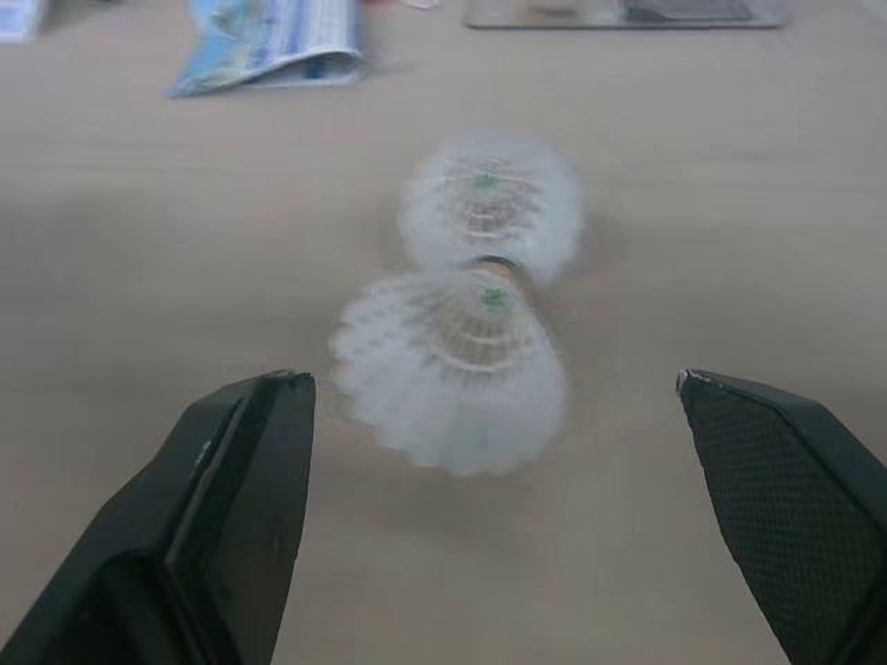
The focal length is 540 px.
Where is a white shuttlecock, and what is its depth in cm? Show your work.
Position in the image: (496, 194)
Edges: (404, 190), (582, 218)
Size in pixels = sqrt((582 - 404)^2 + (218 - 190)^2) = 180 px
Physical size ≈ 7.7 cm
Depth = focal length * physical size / size in pixels = 540 * 7.7 / 180 = 23.1 cm
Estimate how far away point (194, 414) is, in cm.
7.1
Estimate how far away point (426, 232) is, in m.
0.212
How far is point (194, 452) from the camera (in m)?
0.064
